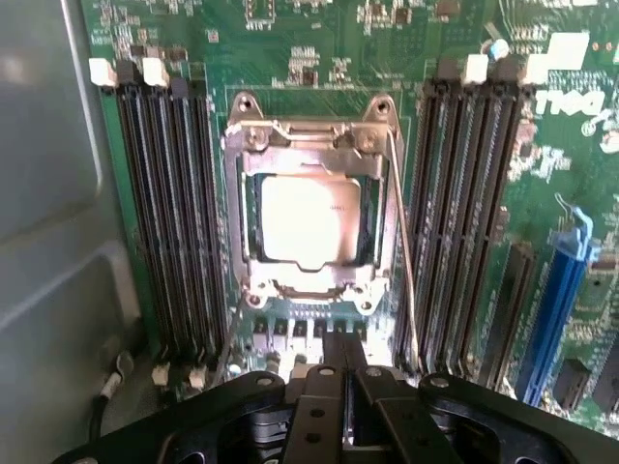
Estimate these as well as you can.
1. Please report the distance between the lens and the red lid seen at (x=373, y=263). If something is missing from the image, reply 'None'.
None
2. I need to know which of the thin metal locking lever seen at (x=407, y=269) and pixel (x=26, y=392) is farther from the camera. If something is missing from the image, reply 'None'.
The thin metal locking lever seen at (x=407, y=269)
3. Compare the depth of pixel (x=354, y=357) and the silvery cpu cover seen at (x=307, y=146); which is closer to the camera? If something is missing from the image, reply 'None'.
Pixel (x=354, y=357)
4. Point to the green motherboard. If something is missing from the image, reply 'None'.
(x=338, y=59)
